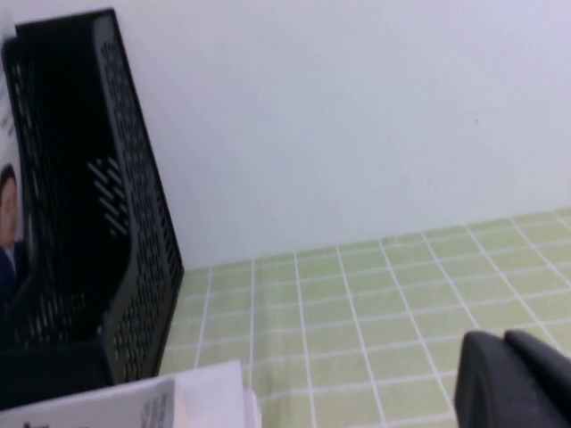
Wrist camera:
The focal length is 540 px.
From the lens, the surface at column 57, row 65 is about 51.0 cm away.
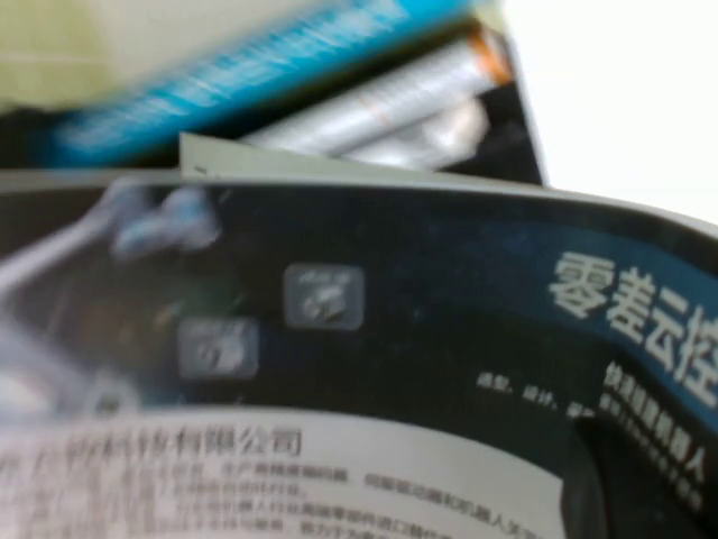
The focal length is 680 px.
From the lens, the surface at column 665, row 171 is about 41.7 cm away.
